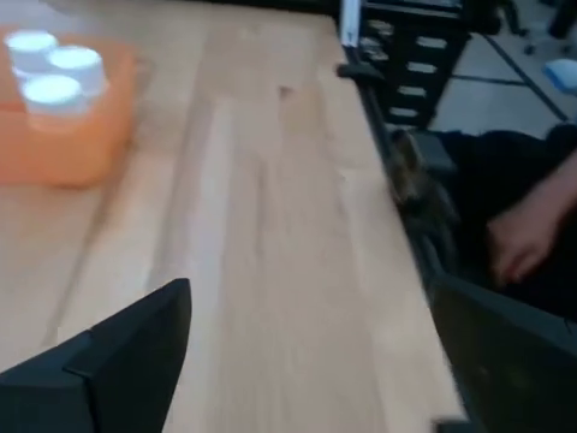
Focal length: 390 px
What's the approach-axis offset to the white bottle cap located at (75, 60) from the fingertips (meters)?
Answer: 0.21
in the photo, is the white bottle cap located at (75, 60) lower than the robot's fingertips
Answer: no
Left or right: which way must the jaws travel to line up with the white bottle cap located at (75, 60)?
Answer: left
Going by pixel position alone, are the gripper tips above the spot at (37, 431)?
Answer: yes
